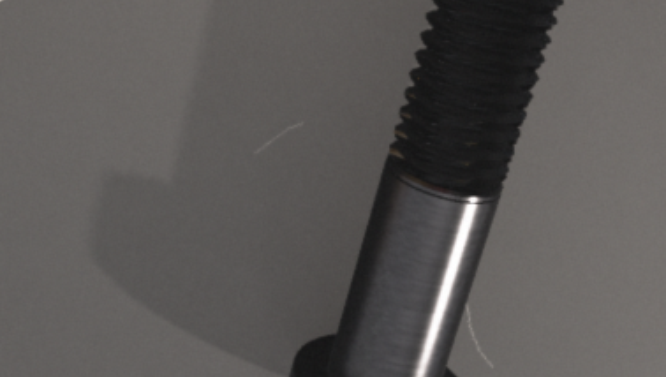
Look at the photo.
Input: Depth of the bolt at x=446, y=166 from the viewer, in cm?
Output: 20.4 centimetres.
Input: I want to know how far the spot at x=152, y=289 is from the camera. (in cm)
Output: 23.3 centimetres.
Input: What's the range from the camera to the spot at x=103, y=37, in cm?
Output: 21.5 centimetres.
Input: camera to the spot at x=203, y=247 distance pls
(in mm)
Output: 231 millimetres.
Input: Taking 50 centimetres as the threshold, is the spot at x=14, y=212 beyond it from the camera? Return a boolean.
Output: False
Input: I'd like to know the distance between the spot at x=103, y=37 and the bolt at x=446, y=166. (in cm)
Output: 5.8 centimetres.
